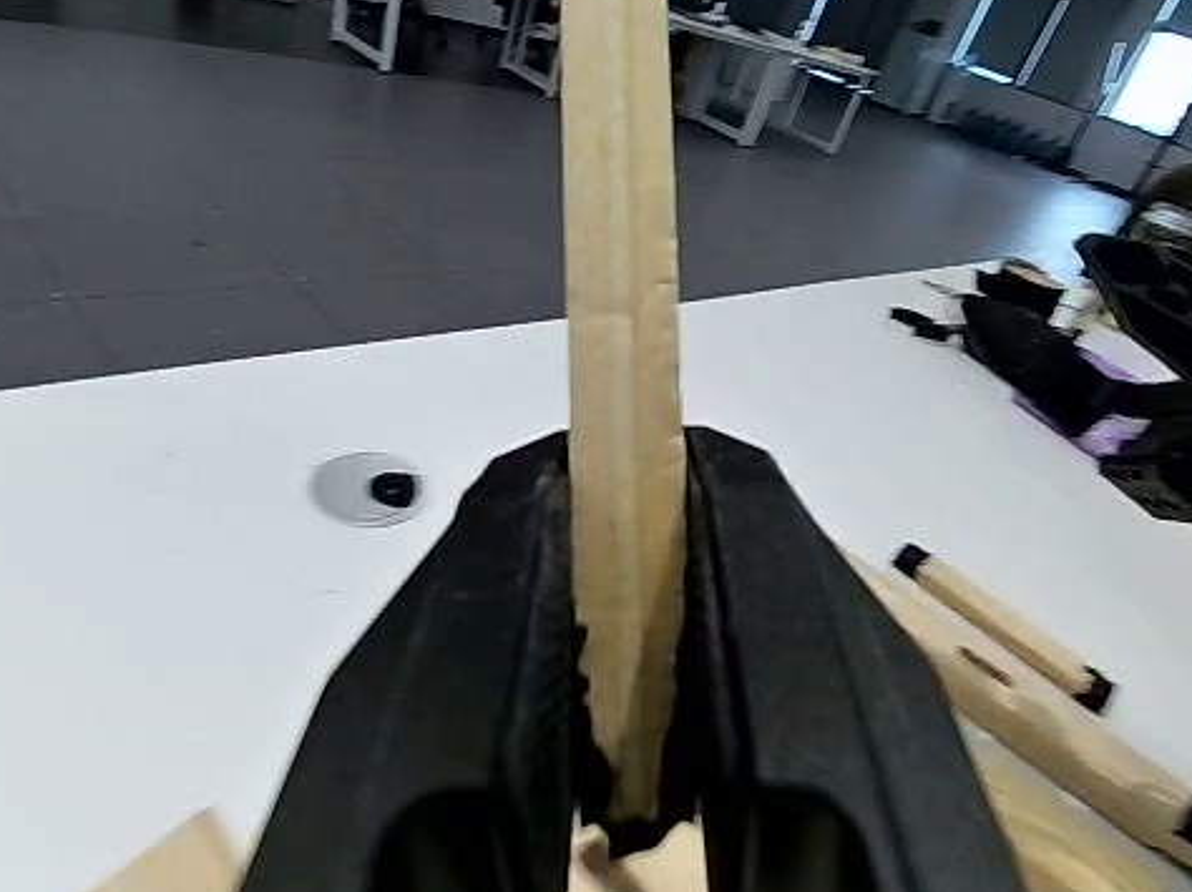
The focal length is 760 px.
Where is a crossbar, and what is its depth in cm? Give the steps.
Location: (619, 305)
Edges: (567, 313), (678, 310)
Size in the image = sqrt((678 - 567)**2 + (313 - 310)**2) = 111 px
Actual size ~ 1.1 cm
Depth = focal length * actual size / size in the image = 760 * 1.1 / 111 = 7.5 cm
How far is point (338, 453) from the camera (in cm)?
41.6
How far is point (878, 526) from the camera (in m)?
0.53
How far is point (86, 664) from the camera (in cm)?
27.4
